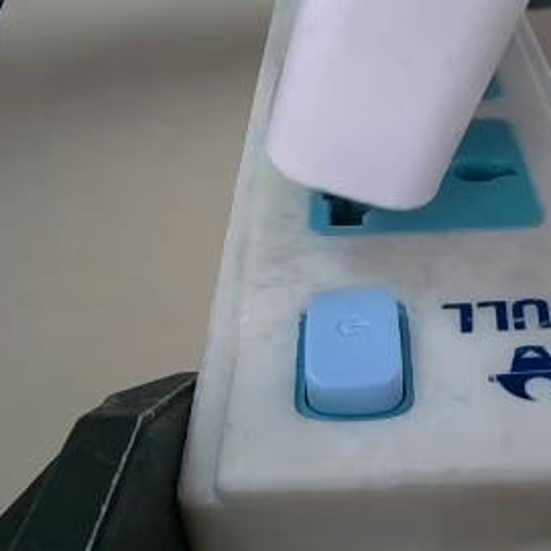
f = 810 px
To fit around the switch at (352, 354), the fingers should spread one centimetre.
